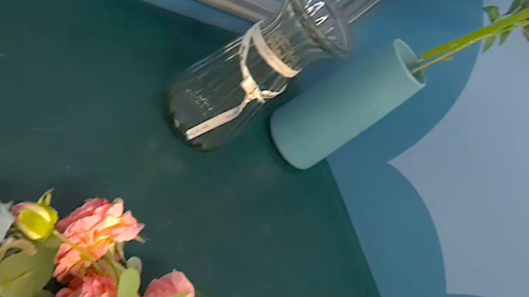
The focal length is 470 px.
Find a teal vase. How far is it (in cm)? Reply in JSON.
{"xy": [345, 106], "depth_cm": 62.9}
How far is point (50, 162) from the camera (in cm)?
42.4
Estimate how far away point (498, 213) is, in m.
0.676
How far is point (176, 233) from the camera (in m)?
0.492
